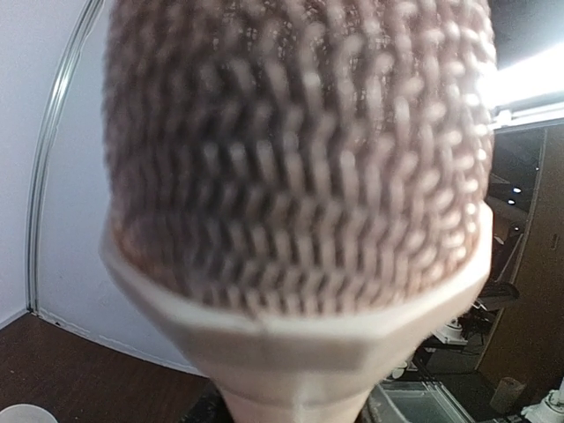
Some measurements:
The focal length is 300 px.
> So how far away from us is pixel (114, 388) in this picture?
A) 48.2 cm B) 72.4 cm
A
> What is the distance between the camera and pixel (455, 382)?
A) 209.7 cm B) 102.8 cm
A
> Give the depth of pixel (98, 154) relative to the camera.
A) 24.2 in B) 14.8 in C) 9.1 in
A
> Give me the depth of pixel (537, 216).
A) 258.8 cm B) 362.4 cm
A
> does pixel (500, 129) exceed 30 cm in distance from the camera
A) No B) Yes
B
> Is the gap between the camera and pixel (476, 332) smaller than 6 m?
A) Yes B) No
A
